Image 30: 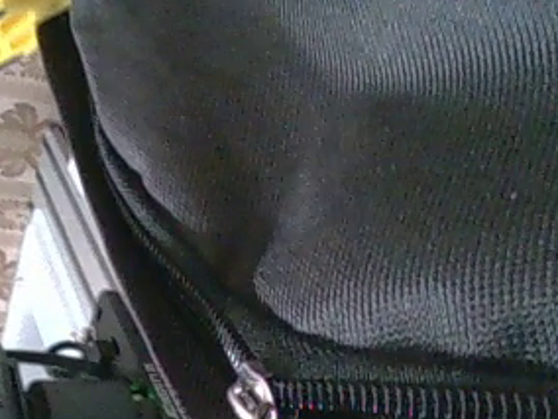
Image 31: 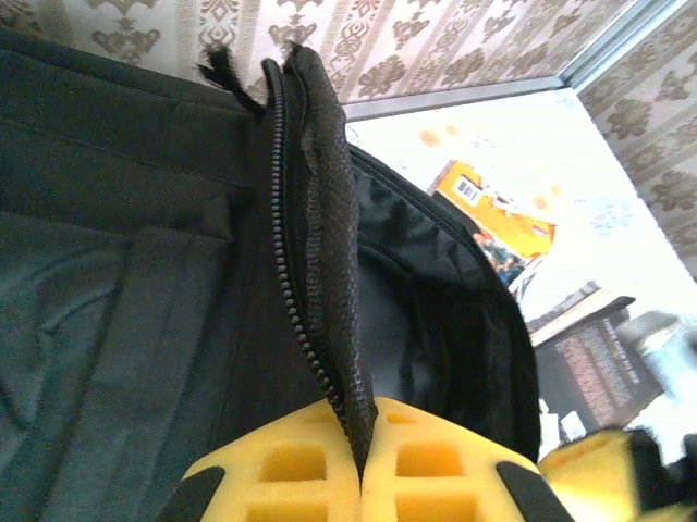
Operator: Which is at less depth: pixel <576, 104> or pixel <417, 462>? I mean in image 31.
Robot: The nearer one is pixel <417, 462>.
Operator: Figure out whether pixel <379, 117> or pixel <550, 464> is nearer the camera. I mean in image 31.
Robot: The closer one is pixel <550, 464>.
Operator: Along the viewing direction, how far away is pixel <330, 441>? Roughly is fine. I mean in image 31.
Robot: Pixel <330, 441> sits about 71mm away.
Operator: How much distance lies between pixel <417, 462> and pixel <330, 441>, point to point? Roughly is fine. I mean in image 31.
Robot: Around 15mm, point to point.
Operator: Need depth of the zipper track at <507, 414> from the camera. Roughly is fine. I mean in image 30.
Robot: Approximately 111mm.
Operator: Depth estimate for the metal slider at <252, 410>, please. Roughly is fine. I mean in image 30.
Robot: Estimated at 130mm.
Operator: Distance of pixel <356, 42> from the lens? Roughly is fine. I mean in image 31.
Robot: I'd estimate 442mm.
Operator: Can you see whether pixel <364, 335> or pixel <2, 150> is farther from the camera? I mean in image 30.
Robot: Pixel <2, 150>, by depth.
